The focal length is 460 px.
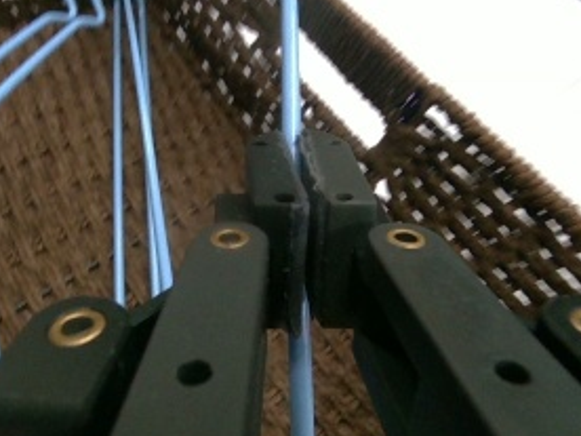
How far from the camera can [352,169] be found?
0.100 m

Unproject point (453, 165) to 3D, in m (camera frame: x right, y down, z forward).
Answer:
(0.070, -0.023, 0.203)

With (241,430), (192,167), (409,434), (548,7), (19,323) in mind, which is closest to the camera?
(241,430)

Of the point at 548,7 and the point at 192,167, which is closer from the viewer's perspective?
the point at 192,167

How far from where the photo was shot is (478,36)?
18.10 inches

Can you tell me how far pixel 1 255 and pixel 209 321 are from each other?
0.621 ft

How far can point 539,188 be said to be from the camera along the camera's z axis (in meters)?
0.181

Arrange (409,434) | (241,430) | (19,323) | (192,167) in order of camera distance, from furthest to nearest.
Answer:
(192,167) → (19,323) → (409,434) → (241,430)

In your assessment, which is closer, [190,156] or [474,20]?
[190,156]

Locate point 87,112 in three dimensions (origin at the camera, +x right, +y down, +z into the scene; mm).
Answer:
(-119, -62, 259)

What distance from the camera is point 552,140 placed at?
41.0 centimetres

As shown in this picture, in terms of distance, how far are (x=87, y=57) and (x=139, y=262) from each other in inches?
5.66

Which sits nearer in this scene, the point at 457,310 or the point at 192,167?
the point at 457,310

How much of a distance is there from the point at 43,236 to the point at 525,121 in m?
0.391

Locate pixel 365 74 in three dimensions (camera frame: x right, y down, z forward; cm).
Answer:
(3.4, -6.6, 21.2)

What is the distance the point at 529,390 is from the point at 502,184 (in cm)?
15.3

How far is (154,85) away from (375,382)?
0.255 metres

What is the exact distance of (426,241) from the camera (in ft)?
0.267

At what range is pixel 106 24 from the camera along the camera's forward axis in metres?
0.297

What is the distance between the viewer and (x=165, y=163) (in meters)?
0.260

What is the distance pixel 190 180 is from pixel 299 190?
17.8cm

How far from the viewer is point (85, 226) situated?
226mm

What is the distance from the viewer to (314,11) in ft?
0.719
